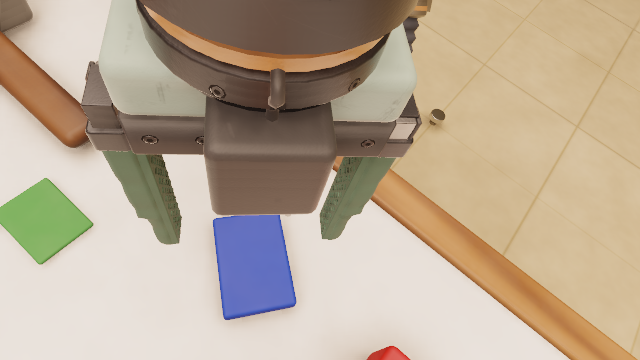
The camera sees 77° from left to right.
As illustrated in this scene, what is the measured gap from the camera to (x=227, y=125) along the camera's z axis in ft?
0.307

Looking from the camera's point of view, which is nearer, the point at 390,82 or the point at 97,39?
the point at 390,82

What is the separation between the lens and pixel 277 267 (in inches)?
12.30

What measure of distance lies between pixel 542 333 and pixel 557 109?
1609 mm

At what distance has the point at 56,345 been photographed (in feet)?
0.894

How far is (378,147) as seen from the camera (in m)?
0.134

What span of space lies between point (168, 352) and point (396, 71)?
0.264 meters

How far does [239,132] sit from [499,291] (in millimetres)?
322

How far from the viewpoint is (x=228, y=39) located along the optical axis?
0.071 meters

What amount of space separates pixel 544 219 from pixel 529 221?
0.062m

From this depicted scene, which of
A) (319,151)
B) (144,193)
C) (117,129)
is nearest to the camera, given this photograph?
(319,151)

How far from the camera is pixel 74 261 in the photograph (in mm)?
300

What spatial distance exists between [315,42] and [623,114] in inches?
83.42

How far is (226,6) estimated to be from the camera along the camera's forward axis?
6.5 cm

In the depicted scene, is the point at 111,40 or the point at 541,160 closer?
the point at 111,40

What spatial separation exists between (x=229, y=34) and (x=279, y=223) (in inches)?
10.58

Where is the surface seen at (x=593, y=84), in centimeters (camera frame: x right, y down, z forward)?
(121.9, -42.6, 178.5)

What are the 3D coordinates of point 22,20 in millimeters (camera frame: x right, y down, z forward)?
(-291, -156, 392)

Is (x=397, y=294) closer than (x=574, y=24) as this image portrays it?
Yes

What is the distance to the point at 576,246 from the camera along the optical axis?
53.15 inches

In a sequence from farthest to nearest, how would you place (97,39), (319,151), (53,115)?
1. (97,39)
2. (53,115)
3. (319,151)

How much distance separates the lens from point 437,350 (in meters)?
0.315

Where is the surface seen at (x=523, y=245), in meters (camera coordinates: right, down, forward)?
(0.669, 0.215, 1.316)
